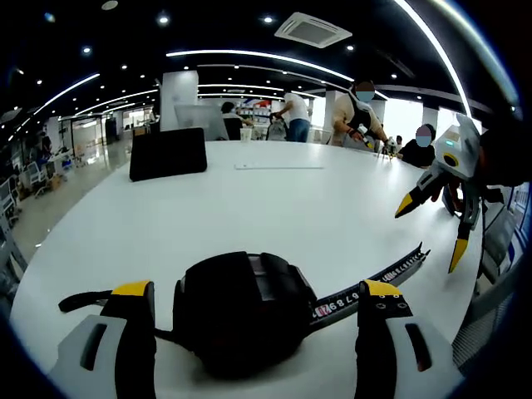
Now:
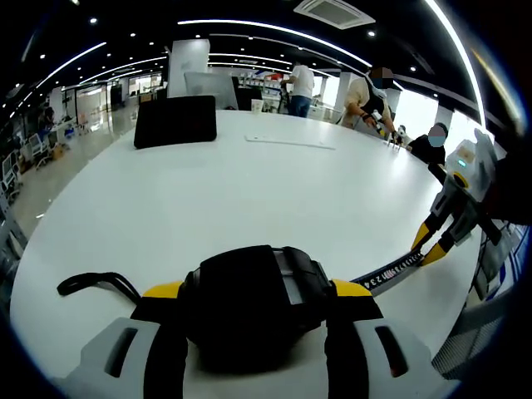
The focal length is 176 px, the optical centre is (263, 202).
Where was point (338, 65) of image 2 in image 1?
[322, 84]
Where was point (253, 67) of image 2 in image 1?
[242, 96]
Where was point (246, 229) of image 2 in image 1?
[237, 251]
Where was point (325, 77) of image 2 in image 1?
[311, 99]
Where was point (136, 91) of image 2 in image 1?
[130, 125]
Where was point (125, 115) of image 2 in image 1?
[120, 148]
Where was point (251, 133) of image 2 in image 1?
[241, 161]
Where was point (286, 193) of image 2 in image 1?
[276, 214]
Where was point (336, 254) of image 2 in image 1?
[329, 267]
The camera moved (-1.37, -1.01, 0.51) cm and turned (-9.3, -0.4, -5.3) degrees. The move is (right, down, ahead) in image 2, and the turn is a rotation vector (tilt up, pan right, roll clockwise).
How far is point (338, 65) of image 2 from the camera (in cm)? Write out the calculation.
Match in image 1: (322, 84)
Lens distortion: too large to triangulate
Estimated depth: about 417.5 cm
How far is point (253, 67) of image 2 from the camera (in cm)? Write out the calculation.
Match in image 1: (242, 96)
Lens distortion: too large to triangulate
Estimated depth: about 510.3 cm
